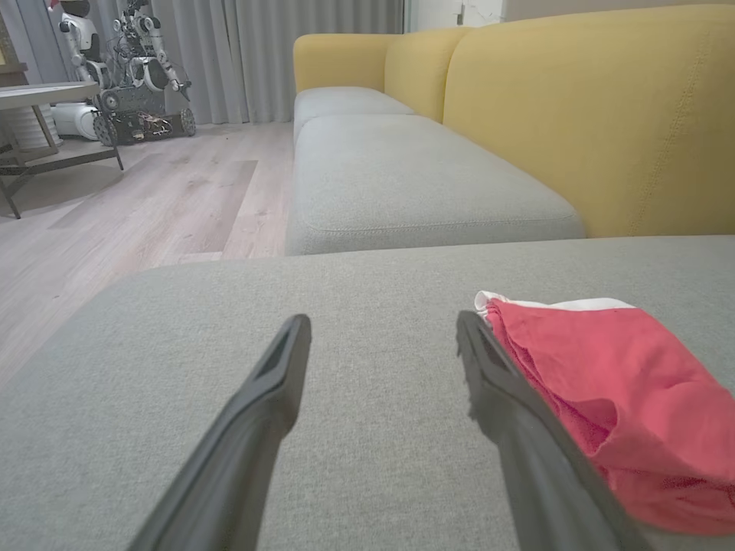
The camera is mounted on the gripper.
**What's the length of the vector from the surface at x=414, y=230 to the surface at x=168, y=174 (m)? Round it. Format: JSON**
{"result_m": 1.93}

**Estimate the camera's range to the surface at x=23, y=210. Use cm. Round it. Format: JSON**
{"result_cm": 164}

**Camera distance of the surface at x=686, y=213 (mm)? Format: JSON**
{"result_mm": 633}

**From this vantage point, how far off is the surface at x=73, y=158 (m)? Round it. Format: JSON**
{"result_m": 2.01}

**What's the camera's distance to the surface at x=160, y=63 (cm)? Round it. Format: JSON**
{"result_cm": 282}

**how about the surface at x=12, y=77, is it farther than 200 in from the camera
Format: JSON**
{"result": false}

